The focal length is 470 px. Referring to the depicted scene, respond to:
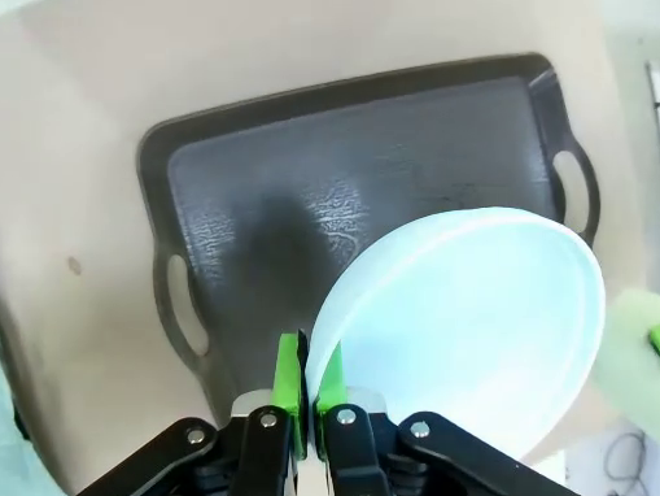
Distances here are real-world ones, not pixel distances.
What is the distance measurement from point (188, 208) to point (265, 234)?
0.07 metres

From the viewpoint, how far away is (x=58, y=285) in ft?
1.17

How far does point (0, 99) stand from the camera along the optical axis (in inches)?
12.85

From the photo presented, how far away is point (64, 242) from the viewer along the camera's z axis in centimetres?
35.3

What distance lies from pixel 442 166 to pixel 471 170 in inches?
1.16

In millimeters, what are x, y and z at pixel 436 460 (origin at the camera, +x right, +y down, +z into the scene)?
(24, 49, 98)

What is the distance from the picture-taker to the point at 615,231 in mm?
468

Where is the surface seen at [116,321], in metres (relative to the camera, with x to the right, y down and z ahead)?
(-0.181, 0.063, 0.369)

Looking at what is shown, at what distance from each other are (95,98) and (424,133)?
0.29m

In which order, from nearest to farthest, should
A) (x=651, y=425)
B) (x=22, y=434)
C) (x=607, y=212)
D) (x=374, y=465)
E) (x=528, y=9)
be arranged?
(x=374, y=465) < (x=651, y=425) < (x=22, y=434) < (x=528, y=9) < (x=607, y=212)

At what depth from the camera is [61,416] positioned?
1.199ft

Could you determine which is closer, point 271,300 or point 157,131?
point 157,131

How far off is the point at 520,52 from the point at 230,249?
0.34 m

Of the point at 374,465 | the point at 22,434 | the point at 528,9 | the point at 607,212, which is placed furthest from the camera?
the point at 607,212

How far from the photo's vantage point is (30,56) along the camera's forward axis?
1.078 feet

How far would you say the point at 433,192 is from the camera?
40.9 centimetres

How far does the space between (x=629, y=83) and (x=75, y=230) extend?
1935mm

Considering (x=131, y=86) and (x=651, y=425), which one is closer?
(x=651, y=425)

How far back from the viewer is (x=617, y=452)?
1.69 meters

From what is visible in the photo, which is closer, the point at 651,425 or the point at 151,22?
the point at 651,425

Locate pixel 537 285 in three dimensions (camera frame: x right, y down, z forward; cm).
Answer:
(7.3, 1.4, 15.6)

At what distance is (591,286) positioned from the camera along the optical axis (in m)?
0.15

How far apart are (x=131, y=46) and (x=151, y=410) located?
315 millimetres
